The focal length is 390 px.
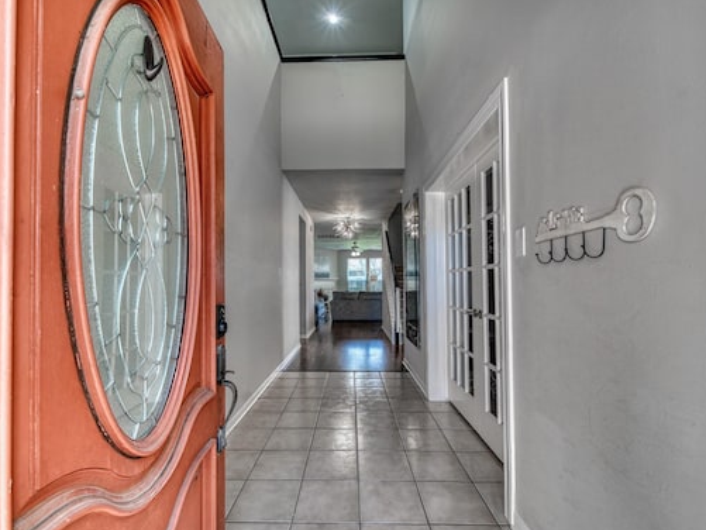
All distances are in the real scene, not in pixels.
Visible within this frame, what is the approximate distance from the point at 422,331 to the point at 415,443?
1425mm

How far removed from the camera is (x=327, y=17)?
15.9 ft

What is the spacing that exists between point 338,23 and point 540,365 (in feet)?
16.2

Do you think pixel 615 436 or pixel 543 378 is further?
pixel 543 378

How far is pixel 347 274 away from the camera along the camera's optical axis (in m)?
16.8

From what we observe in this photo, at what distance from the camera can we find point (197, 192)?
1.08m

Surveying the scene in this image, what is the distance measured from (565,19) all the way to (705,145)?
2.44 feet

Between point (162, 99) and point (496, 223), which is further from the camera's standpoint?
point (496, 223)

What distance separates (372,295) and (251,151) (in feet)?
24.7

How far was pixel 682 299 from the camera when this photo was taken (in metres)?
0.90

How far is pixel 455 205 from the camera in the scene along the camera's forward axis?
10.9ft

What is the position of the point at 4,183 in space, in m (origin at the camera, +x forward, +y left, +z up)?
(0.46, 0.42, 0.10)

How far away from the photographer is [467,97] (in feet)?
7.59

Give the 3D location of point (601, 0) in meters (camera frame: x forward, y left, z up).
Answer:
(1.16, -0.71, 0.76)

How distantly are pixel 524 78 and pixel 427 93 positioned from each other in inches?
80.1

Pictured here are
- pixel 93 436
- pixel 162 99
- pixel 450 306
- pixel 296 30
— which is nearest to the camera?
pixel 93 436

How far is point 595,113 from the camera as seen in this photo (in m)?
1.18

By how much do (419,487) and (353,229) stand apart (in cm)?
807

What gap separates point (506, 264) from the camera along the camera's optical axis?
1756 millimetres

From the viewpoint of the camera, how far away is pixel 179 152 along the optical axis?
1015mm

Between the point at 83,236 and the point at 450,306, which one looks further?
the point at 450,306

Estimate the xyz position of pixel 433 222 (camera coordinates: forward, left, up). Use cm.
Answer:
(365, -74, 39)

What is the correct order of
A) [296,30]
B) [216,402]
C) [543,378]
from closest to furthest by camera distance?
[216,402], [543,378], [296,30]
